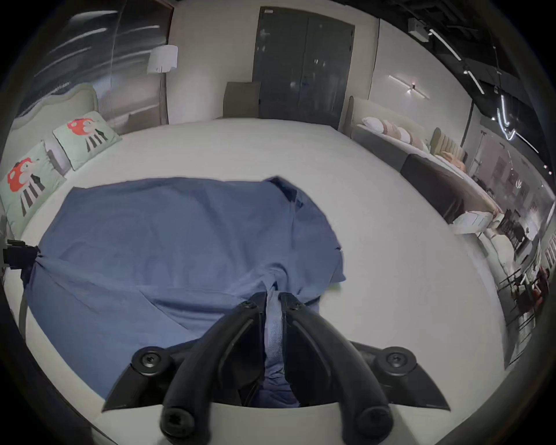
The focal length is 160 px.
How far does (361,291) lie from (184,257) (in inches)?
7.07

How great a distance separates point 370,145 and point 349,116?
0.78 m

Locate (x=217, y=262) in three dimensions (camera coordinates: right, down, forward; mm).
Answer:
(-56, 36, 141)

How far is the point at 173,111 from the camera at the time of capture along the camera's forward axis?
180.1cm

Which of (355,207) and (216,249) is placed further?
(355,207)

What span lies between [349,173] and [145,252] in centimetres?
42.2

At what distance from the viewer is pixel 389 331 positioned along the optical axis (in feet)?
0.37

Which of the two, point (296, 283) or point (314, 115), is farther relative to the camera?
point (314, 115)

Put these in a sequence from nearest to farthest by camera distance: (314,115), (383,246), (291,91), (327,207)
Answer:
1. (383,246)
2. (327,207)
3. (291,91)
4. (314,115)

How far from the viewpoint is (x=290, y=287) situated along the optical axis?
13.0 centimetres

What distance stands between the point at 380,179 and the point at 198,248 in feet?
1.46

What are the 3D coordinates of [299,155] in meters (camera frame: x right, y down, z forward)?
(0.058, -0.182, 0.416)

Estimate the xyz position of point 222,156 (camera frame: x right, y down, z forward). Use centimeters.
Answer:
(-13.6, -16.4, 37.0)

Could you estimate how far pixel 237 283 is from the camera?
0.422ft

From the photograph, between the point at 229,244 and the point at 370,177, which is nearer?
the point at 229,244

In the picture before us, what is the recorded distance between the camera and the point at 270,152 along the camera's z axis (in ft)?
1.36

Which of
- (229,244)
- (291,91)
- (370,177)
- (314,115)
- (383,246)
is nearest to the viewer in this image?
(229,244)

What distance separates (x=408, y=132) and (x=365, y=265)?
10.237 ft

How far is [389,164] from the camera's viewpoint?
4.724 ft

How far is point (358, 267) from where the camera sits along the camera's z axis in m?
0.17

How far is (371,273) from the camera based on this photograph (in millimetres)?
164

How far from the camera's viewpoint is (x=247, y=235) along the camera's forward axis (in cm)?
16.4

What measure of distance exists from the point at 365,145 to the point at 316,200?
87.17 inches
